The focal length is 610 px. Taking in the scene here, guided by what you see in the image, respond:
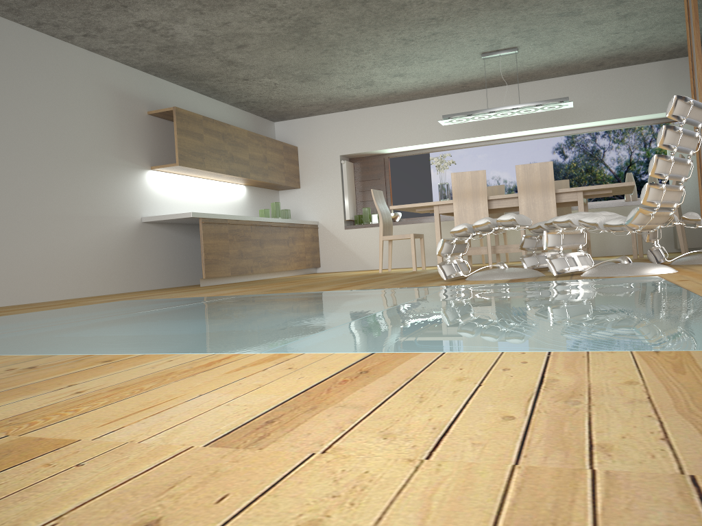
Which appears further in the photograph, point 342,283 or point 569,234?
point 342,283

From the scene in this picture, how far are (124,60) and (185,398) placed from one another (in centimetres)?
622

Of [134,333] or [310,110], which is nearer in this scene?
[134,333]

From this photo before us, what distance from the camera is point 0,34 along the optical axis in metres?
5.14

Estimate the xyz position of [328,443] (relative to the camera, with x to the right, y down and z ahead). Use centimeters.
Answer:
(-3, 23, 71)

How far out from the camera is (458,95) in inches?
342

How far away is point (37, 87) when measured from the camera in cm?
546

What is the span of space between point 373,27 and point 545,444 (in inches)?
228

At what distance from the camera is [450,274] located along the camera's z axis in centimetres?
418

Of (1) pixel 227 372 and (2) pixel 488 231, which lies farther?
(2) pixel 488 231

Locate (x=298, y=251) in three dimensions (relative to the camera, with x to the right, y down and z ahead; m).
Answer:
(-0.76, 0.10, 8.77)

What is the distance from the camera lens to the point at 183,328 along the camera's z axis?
2184mm

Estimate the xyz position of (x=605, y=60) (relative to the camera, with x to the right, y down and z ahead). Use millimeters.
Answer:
(3179, -2301, 7584)

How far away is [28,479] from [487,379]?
67 cm

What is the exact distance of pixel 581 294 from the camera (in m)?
2.50

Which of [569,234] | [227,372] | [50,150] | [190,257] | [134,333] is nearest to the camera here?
[227,372]

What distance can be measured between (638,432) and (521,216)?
364cm

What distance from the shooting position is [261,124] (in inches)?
367

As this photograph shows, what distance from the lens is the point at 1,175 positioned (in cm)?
505

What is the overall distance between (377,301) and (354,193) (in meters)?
6.83

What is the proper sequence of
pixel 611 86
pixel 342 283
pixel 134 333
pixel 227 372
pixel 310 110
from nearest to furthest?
pixel 227 372 < pixel 134 333 < pixel 342 283 < pixel 611 86 < pixel 310 110

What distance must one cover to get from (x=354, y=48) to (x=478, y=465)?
6.35 metres

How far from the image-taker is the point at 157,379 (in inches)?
47.3
